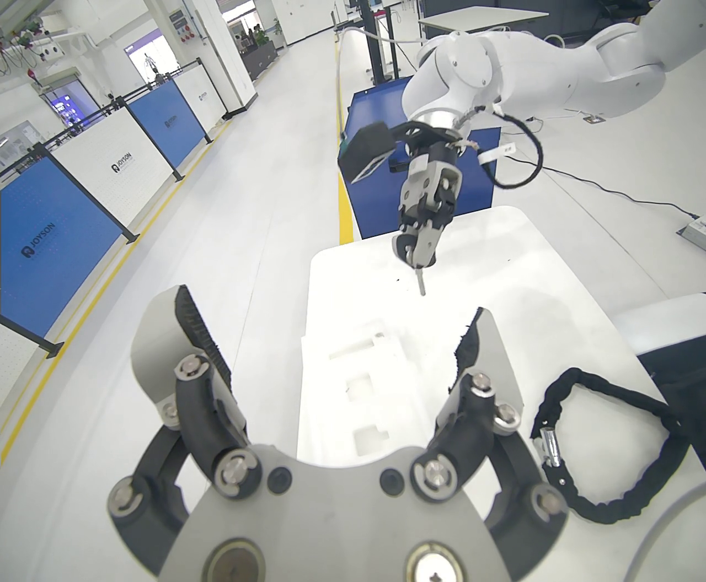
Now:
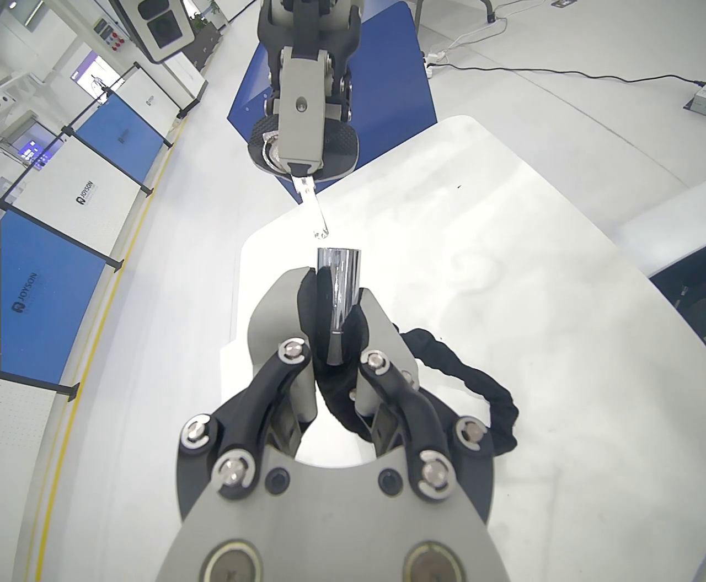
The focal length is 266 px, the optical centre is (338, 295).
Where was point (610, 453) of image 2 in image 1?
[601, 454]
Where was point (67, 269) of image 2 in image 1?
[84, 228]
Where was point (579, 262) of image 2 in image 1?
[590, 332]
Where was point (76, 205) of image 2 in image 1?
[109, 172]
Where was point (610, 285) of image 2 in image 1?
[608, 351]
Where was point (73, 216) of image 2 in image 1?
[103, 181]
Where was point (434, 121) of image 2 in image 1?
[489, 205]
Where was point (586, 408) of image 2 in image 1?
[587, 425]
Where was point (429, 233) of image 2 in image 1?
[484, 288]
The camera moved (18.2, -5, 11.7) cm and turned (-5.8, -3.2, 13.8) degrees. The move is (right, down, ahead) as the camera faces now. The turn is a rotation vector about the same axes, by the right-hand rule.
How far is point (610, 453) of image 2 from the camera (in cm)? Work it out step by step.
Same point in image 1: (601, 454)
Lens distortion: too large to triangulate
Estimated depth ≈ 21.7 cm
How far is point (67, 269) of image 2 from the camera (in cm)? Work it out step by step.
Same point in image 1: (84, 228)
Lens distortion: too large to triangulate
Estimated depth ≈ 245.9 cm
